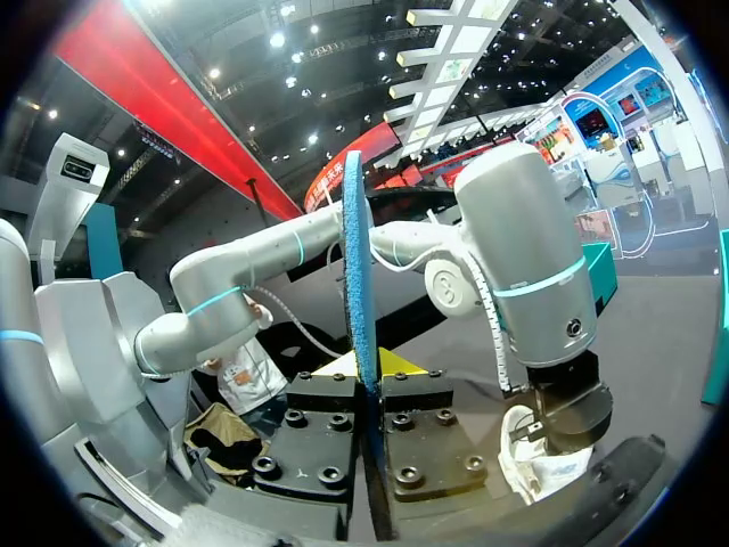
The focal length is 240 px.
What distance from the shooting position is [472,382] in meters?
0.524

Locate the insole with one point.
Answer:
(355,263)

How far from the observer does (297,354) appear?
2.565 meters

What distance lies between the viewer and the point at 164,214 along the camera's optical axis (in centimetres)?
483.4

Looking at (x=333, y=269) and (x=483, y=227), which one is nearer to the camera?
(x=483, y=227)

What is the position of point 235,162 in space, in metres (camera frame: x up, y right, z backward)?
(2.481, -3.244, -4.938)

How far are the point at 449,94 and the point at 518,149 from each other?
7.768 meters

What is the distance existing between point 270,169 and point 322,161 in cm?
157.9

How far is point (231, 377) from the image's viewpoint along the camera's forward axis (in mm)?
1038

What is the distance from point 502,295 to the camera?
17.5 centimetres

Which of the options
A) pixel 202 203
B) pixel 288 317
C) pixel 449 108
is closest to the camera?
pixel 288 317

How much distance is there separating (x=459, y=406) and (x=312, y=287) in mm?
2292

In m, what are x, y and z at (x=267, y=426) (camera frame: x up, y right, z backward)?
(-0.888, -0.544, -1.011)

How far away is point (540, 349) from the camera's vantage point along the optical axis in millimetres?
152

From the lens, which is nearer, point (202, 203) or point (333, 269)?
point (333, 269)

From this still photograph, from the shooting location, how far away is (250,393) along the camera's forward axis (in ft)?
3.413

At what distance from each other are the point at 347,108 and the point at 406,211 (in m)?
4.433

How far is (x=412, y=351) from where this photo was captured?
89.1 centimetres
